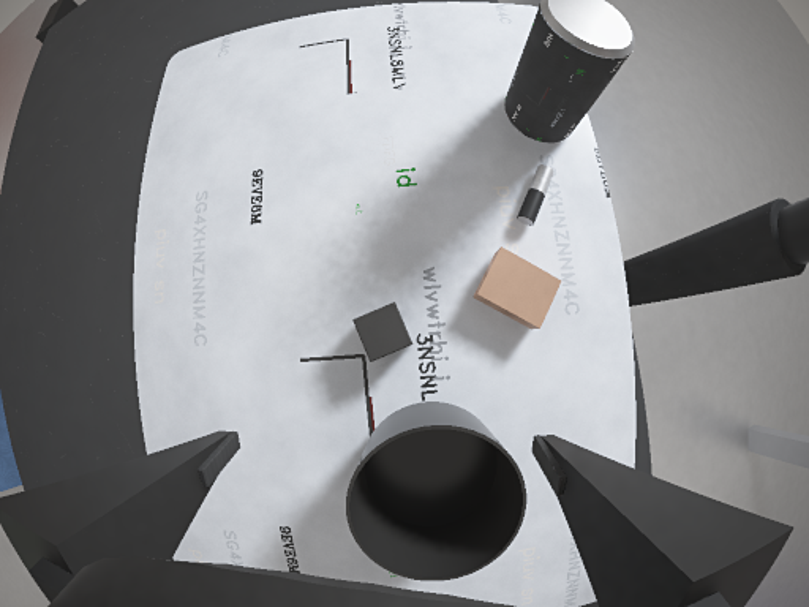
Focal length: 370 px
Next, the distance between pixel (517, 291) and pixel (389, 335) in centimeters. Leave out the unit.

9.3

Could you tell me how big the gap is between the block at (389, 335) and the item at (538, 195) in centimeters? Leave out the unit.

11.3

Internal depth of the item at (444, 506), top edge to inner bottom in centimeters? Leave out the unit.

7.0

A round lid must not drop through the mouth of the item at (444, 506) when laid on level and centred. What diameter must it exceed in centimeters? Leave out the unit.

9.8

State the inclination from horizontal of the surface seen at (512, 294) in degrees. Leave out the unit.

0

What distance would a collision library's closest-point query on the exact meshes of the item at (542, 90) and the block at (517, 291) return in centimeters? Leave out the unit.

10.6

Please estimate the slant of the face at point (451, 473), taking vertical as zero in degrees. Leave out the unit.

90

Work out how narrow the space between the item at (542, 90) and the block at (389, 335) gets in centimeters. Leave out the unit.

17.6

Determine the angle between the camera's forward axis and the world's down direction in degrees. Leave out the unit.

5

